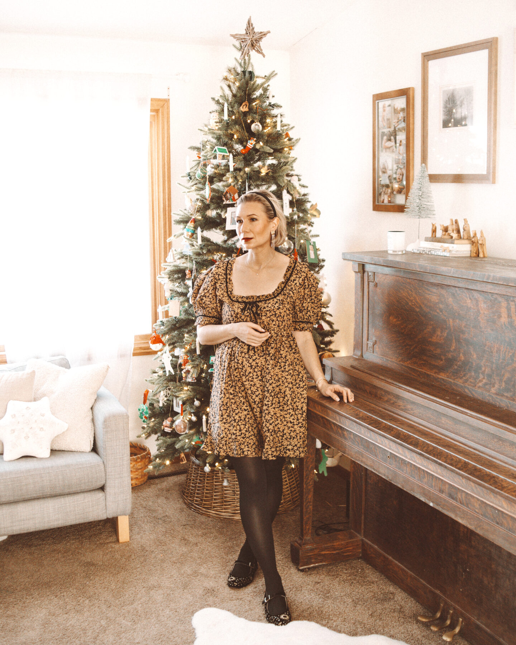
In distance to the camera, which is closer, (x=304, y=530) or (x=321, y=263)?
(x=304, y=530)

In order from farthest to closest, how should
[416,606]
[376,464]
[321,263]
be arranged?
[321,263] > [416,606] > [376,464]

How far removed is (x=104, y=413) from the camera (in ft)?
9.70

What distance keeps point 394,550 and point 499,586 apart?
60 cm

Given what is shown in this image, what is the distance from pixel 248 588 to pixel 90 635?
0.66 meters

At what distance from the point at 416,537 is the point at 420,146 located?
1.76 meters

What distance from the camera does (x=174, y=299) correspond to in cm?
323

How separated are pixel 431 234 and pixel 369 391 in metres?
0.74

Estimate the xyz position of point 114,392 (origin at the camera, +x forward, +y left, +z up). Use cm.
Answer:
(388, 90, -44)

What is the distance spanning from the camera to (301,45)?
156 inches

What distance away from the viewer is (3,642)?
89.9 inches

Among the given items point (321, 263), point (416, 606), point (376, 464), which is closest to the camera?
point (376, 464)

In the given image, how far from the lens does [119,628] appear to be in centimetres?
236

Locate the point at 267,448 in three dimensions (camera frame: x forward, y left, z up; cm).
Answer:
(238, -4, -49)

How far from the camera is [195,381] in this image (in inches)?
127

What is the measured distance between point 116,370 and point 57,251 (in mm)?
817

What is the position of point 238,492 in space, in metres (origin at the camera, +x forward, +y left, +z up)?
(3.26, 0.11, -0.90)

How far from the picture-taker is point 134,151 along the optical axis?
3.79 m

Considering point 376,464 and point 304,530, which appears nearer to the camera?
point 376,464

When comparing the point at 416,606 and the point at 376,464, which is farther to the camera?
the point at 416,606

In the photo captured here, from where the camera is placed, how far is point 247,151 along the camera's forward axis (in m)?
3.04

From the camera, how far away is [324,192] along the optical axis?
3824mm

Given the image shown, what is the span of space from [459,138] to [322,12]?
1.28 meters
